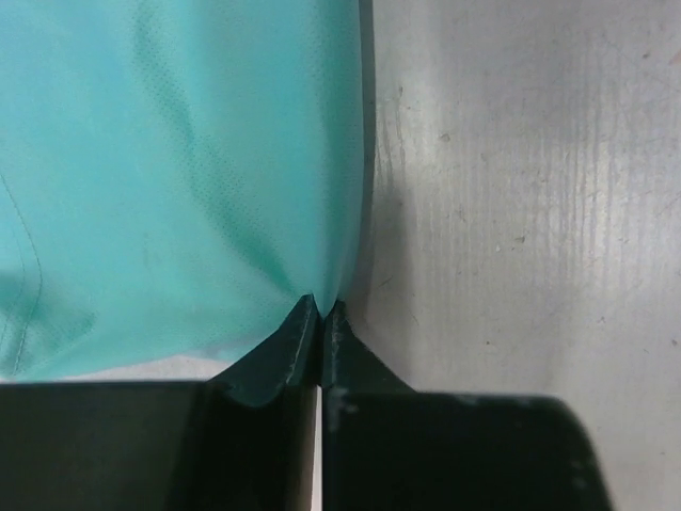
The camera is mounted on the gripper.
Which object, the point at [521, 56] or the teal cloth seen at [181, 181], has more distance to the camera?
the teal cloth seen at [181, 181]
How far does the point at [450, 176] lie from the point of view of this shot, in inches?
5.2 inches
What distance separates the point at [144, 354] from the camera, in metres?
0.175 metres
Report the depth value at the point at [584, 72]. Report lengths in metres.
0.117 metres
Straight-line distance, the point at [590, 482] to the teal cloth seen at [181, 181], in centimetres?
14.7 centimetres
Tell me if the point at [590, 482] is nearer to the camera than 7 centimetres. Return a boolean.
true
